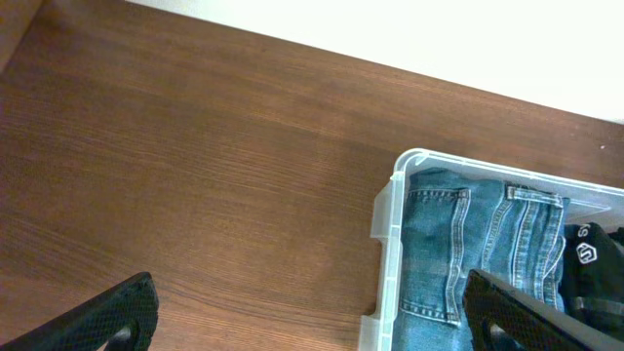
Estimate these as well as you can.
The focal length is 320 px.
In your own frame, how far and which ways do you need to move to touch the grey strip at (588, 303)?

30.7 cm to the right, then 20.8 cm down, then 18.1 cm forward

How far back from the lens is the larger black garment at (592, 283)?

about 35.1 cm

If you want to line up with the container at (597, 204), is it a left or a right move?

right

Is the blue jeans at (484, 224) left or right of the robot hand?

right

Where is the larger black garment at (592, 283) left-right relative to the gripper fingers, and how far?

31.3 cm to the right

Along the gripper's forward direction, how far do the fingertips have left to the container at (597, 204)?

about 25.4 cm

